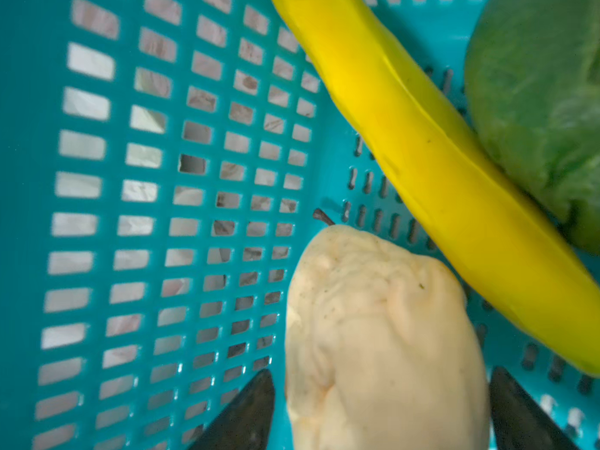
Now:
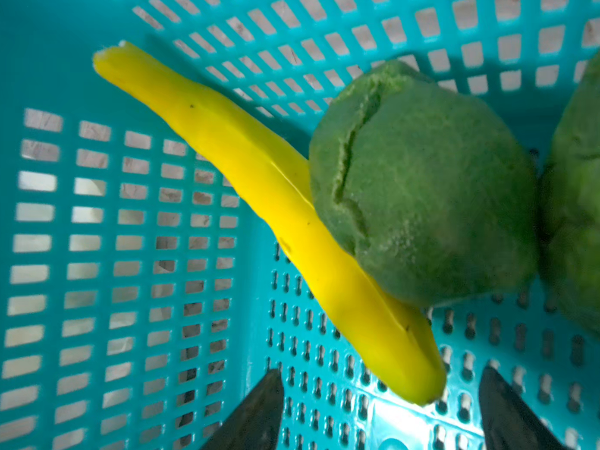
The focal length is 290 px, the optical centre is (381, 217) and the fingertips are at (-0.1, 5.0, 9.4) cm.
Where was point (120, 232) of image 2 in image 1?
[188, 116]
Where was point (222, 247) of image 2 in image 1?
[292, 163]
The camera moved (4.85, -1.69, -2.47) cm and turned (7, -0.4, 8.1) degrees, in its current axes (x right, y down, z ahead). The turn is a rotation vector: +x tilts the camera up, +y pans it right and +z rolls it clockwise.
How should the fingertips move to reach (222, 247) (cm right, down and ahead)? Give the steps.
Same point in image 1: (292, 163)
Lens distortion: small
Without the rotation = (292, 163) rotated by (-7, 0.4, -8.1) degrees = (291, 212)
Parallax in x = 291 − 222 = 69 px
Pixels from centre = 291 − 381 = -90 px
Depth = (focal length × move right − pixels from centre × move ahead) ÷ parallax = (290 × 4.85 − (-90) × (-2.47)) ÷ 69 = (1406.5 − 222.3) ÷ 69 = 1184.2 ÷ 69 = 17.2 cm
Right of the camera = (x − centre x) × depth ÷ focal length = (222 − 381) × 17.2 ÷ 290 = -9.4 cm
Down from the camera = (y − centre y) × depth ÷ focal length = (247 − 217) × 17.2 ÷ 290 = 1.8 cm
From the fingertips = (right, down, depth) − fingertips = (-9.4, 1.8, 17.2) − (-0.1, 5.0, 9.4) = (-9.3, -3.2, 7.8) cm
Would closing now pinch that exact spot? no
